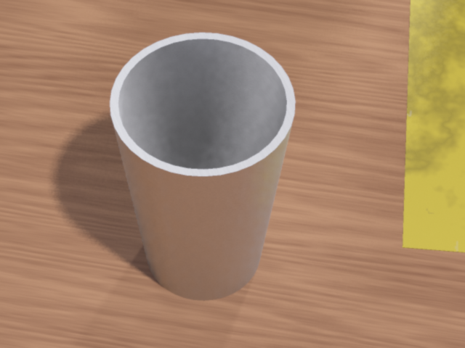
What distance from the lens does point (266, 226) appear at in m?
0.620

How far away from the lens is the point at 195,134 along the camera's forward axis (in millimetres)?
631

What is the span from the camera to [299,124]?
27.34 inches

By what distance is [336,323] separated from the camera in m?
0.634

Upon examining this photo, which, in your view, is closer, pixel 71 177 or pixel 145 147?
pixel 145 147

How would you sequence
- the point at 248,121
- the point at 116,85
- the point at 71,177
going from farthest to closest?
1. the point at 71,177
2. the point at 248,121
3. the point at 116,85

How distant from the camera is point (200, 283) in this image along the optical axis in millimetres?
627

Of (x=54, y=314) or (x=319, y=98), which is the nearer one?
(x=54, y=314)

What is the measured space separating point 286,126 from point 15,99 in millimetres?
176

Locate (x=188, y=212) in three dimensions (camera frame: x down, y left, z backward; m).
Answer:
(0.014, 0.016, -0.578)

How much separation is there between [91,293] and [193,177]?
107mm

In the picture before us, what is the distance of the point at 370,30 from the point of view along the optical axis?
728 mm

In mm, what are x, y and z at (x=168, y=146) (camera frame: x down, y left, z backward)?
(-11, 25, -630)

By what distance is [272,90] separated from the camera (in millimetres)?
592

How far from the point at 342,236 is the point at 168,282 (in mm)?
77

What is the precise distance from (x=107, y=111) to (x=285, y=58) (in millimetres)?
85

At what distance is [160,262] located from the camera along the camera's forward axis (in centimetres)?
62.4
